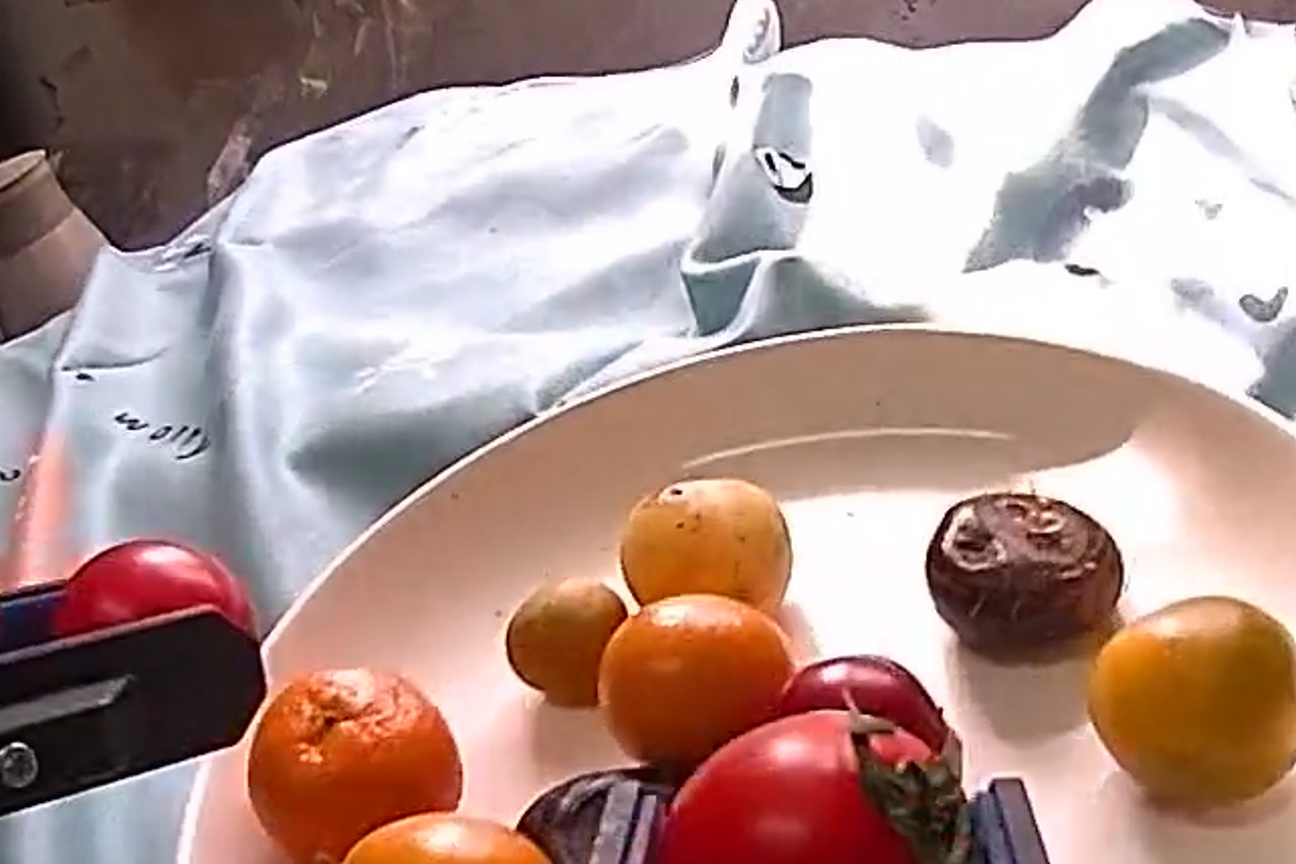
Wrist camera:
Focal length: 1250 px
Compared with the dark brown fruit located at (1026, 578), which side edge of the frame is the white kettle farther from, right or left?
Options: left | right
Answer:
right
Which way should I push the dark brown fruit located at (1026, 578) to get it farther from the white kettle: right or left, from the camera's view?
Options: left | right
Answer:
right
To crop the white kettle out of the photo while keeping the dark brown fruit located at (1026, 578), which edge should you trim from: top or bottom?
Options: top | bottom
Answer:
top
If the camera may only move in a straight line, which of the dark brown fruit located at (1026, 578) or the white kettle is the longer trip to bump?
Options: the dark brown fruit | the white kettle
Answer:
the white kettle
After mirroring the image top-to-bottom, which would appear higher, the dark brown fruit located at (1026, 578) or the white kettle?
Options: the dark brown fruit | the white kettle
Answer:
the dark brown fruit
